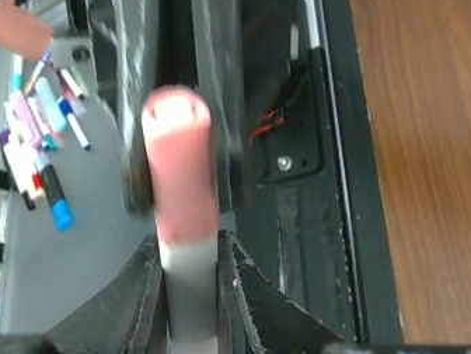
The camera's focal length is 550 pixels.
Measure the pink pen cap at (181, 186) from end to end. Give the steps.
Real size ≈ 3.3 cm
Edge pixels: (175, 87), (185, 243)
Apparent size = √((185 - 175)² + (243 - 87)²) = 156 px
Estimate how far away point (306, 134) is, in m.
0.522
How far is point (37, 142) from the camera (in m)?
0.781
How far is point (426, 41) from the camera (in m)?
0.483
